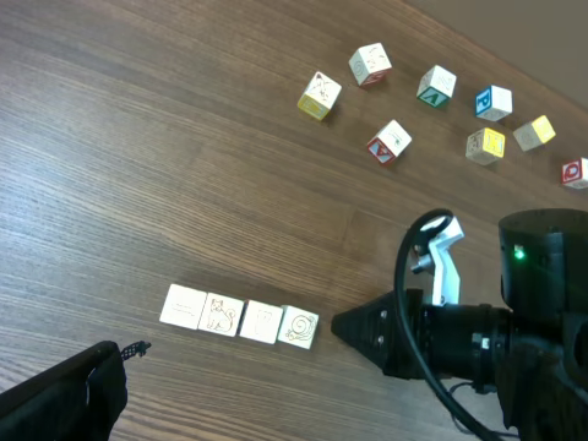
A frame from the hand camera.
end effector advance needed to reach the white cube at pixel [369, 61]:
38 cm
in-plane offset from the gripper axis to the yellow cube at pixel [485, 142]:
right 19 cm; down 5 cm
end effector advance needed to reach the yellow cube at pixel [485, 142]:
38 cm
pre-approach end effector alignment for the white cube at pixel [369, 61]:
right 5 cm; up 4 cm
